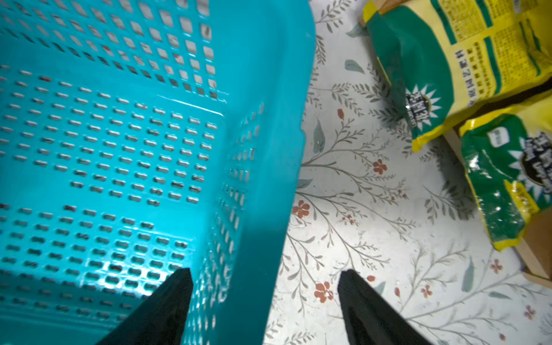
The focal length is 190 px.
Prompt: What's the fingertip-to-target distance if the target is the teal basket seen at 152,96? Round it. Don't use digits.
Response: Sixteen centimetres

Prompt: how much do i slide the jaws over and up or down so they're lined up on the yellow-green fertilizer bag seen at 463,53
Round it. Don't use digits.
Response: Right: sixteen centimetres / up: ten centimetres

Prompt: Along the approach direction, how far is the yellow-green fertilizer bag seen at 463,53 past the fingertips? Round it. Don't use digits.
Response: Twelve centimetres

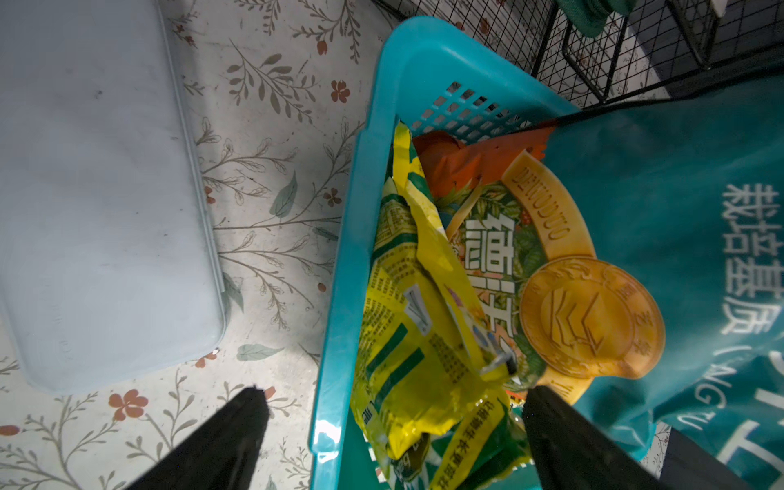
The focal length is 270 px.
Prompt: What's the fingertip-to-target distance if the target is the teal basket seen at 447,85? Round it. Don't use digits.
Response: Sixteen centimetres

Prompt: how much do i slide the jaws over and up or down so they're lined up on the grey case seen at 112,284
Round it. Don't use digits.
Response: Left: fifteen centimetres / up: zero centimetres

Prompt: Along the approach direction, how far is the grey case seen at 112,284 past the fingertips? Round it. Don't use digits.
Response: Six centimetres

